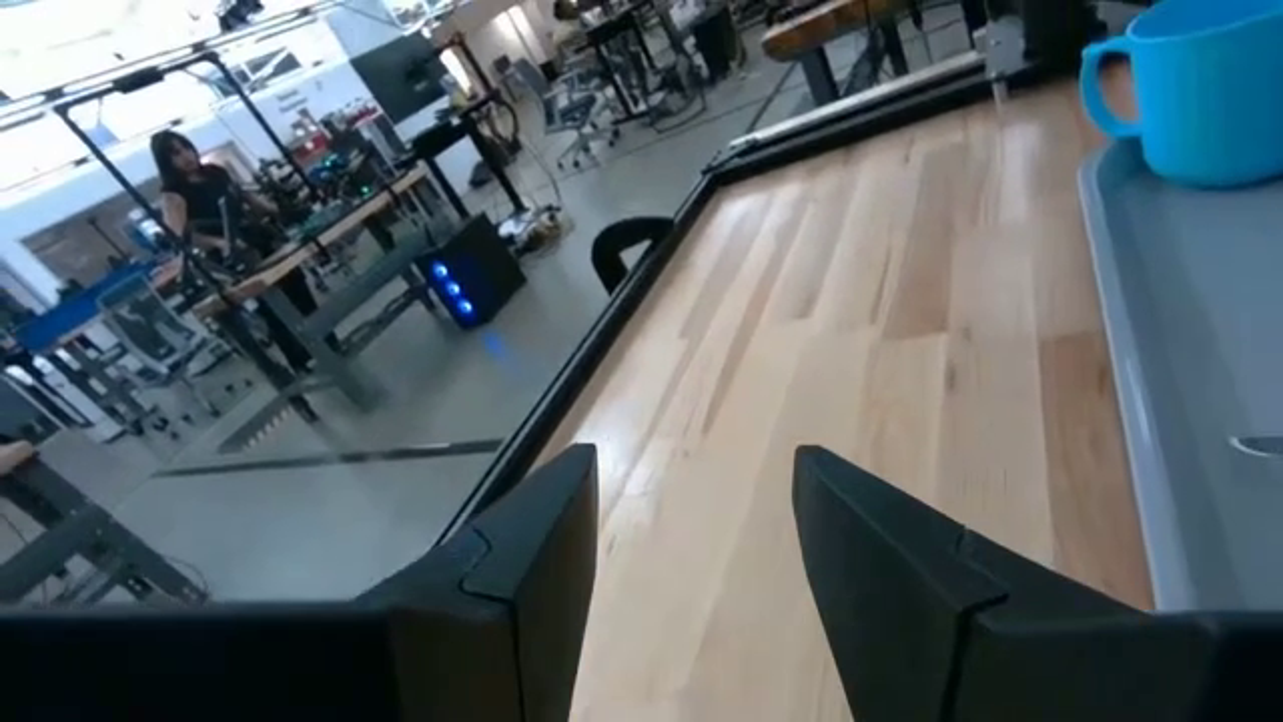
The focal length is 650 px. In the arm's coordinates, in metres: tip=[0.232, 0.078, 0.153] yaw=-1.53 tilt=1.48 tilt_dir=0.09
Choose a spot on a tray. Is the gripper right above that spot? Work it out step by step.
Tray: at (1183, 343)
Spot straight below the gripper: below the picture
Offset right in the picture ≈ 0.180 m
Offset up in the picture ≈ 0.168 m
Picture right, in the arm's axes = (cos(yaw), sin(yaw)) = (cos(-1.53), sin(-1.53)) = (0.041, -0.999)
Picture up, in the arm's axes = (-sin(yaw), cos(yaw)) = (0.999, 0.041)
Move = offset right * picture right + offset up * picture up = 0.180 * (0.041, -0.999) + 0.168 * (0.999, 0.041) = (0.175, -0.173) m
Goal = tip + move = (0.232, 0.078) + (0.175, -0.173) = (0.407, -0.095) m
Length of the move = sqrt(0.175^2 + (-0.173)^2) = 0.246 m
Lined up (within 0.02 m)? 0.246 >= 0.02, so no
